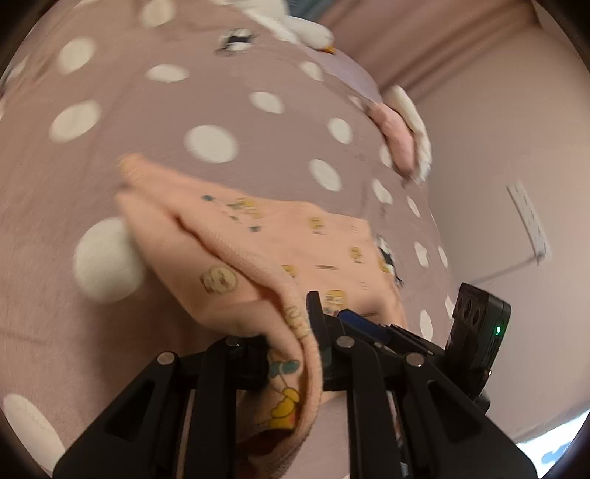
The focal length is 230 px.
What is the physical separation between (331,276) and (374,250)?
0.395 feet

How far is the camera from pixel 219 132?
27.3cm

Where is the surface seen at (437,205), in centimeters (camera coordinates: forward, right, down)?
(105.1, 78.2, -19.5)

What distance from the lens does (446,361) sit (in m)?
0.158

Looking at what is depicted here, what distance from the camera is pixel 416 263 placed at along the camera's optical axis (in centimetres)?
47.9

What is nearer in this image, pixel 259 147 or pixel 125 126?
pixel 125 126

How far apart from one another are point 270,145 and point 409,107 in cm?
48.5

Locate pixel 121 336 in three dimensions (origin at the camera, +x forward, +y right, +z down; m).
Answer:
(0.117, -0.126, 0.070)

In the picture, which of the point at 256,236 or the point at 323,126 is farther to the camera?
the point at 323,126

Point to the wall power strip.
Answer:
(529, 220)

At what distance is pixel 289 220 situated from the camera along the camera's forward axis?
0.266m

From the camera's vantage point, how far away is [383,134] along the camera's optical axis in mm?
572

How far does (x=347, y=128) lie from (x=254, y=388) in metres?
0.571

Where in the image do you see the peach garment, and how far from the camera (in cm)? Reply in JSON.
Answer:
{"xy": [266, 240], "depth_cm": 23.3}

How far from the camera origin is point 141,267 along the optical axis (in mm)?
149

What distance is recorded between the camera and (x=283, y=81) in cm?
39.5

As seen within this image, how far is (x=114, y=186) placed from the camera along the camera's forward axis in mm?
156

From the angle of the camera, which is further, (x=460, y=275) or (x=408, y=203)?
(x=460, y=275)

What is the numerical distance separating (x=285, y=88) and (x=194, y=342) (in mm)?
478
